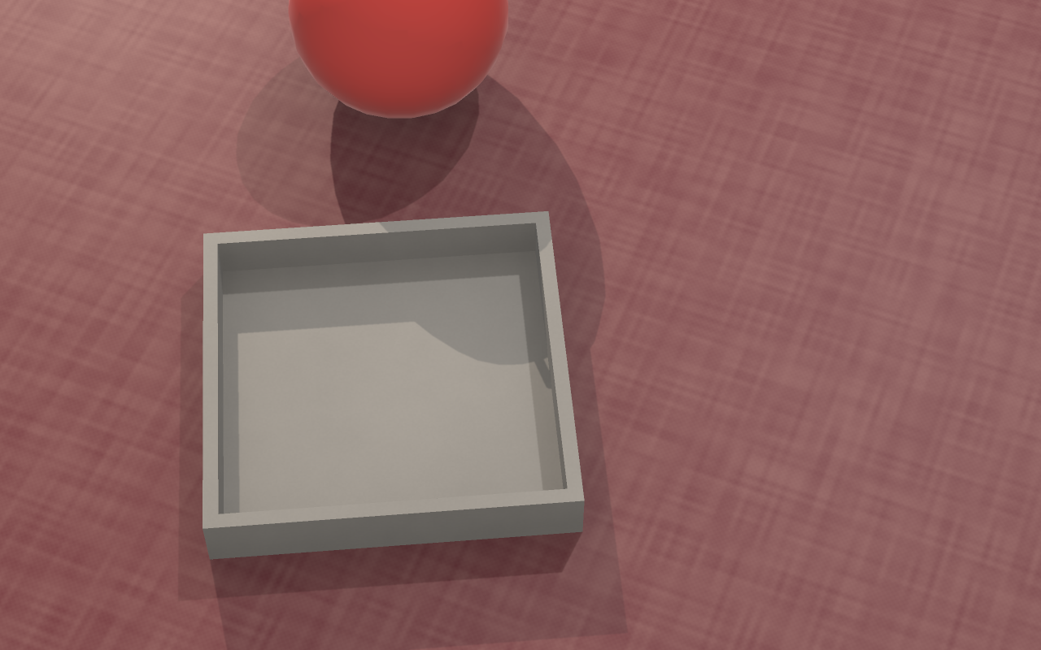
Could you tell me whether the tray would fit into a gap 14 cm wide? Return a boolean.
True
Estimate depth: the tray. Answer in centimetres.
59.4 cm
